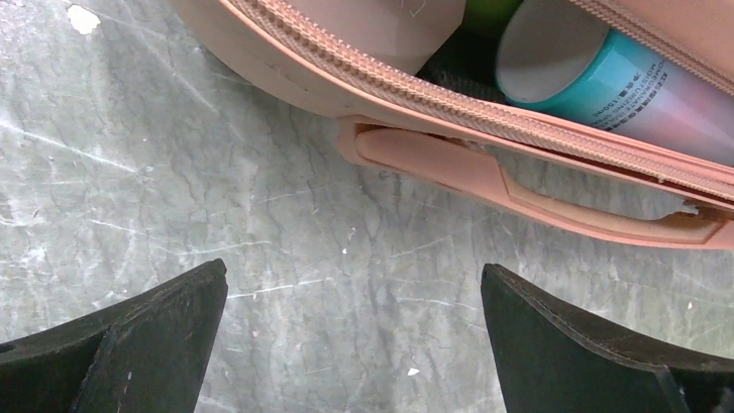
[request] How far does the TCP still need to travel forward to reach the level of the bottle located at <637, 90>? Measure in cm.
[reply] Approximately 2.7 centimetres.
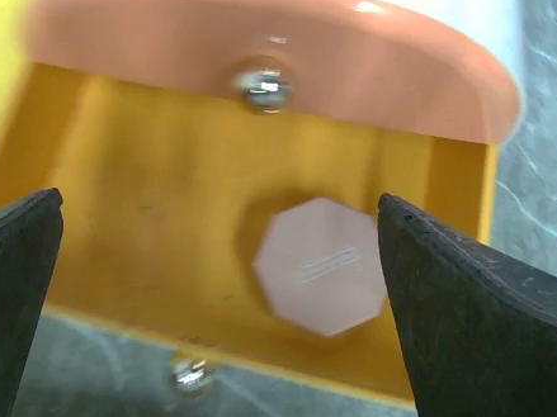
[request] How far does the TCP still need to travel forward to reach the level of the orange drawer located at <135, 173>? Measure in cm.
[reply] Approximately 9.9 centimetres.
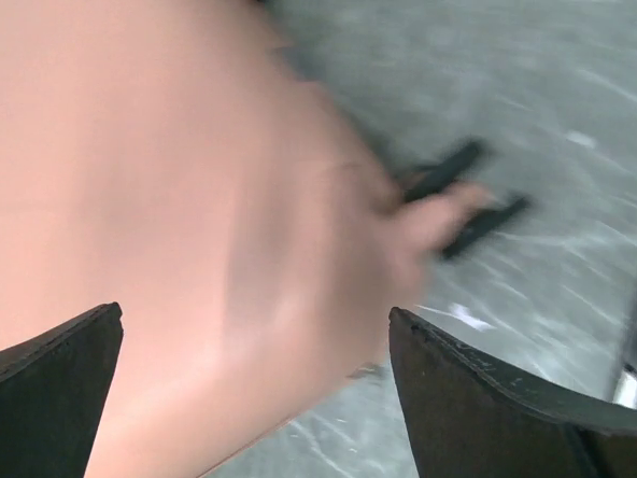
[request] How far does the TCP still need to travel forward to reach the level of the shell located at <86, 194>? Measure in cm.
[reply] Approximately 11.1 centimetres.
